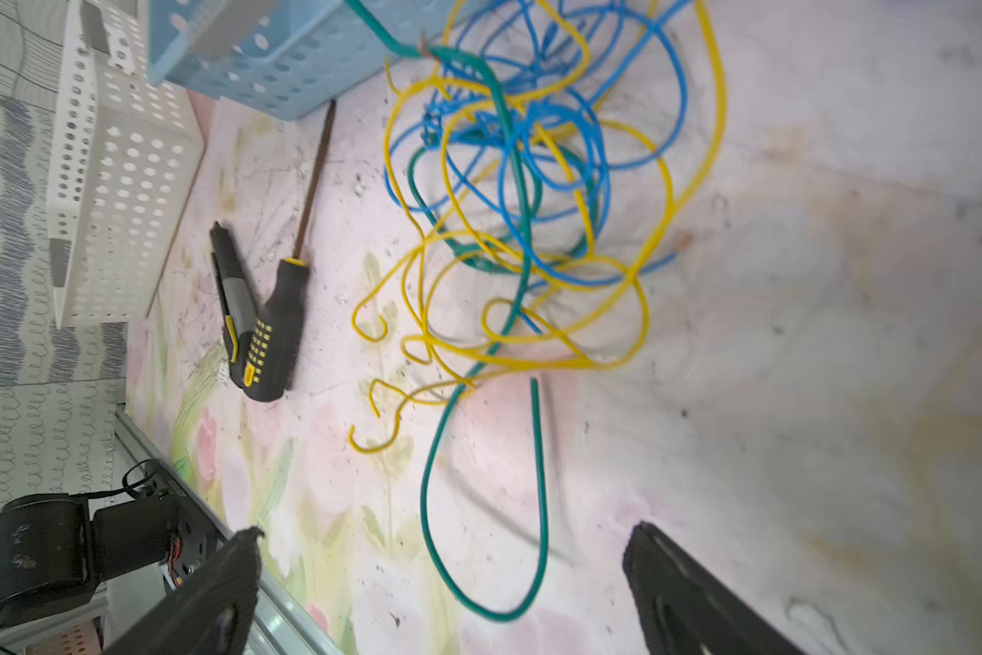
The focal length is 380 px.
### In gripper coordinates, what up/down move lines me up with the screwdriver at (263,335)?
Down 2.4 cm

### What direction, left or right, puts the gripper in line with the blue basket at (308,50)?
Left

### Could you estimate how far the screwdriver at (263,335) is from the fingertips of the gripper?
Approximately 19.7 cm

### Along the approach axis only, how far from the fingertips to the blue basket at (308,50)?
Approximately 16.4 cm

